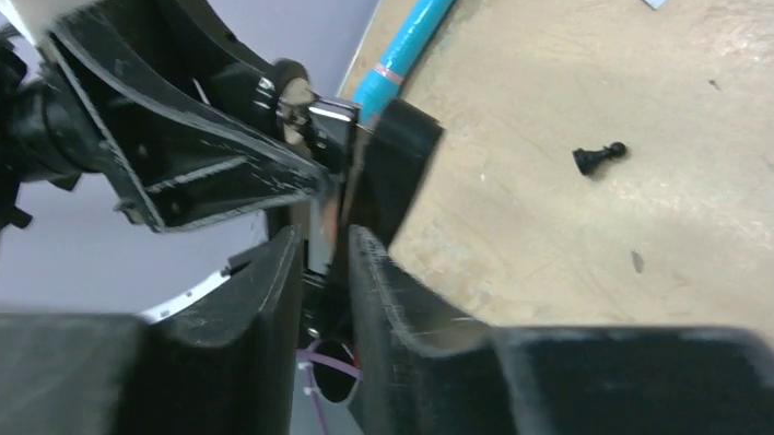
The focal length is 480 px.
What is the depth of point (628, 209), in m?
0.326
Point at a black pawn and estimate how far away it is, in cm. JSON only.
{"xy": [587, 159], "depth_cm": 34.2}
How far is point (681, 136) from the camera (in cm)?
31.1
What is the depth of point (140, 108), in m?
0.197
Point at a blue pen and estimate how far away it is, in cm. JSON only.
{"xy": [378, 90], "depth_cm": 53.7}
